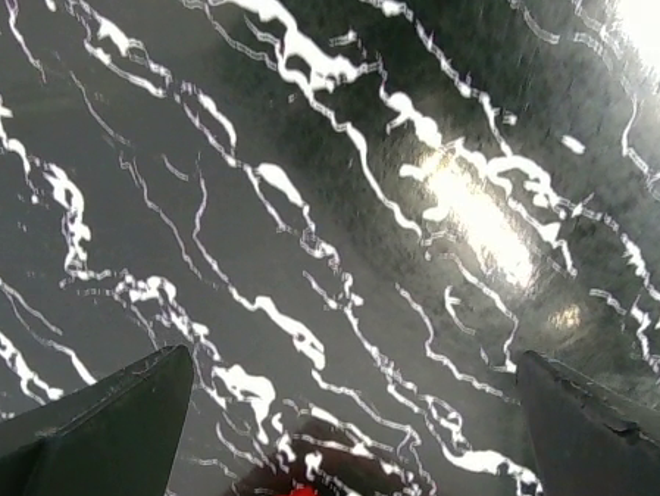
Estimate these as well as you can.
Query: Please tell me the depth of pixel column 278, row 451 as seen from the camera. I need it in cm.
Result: 35.3 cm
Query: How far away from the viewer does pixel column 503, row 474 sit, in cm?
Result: 31.2 cm
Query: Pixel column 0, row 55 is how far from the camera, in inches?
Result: 11.8 in
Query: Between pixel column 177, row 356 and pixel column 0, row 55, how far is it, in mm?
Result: 235 mm
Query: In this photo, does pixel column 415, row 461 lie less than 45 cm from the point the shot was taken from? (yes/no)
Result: yes
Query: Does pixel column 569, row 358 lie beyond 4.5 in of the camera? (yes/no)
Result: yes
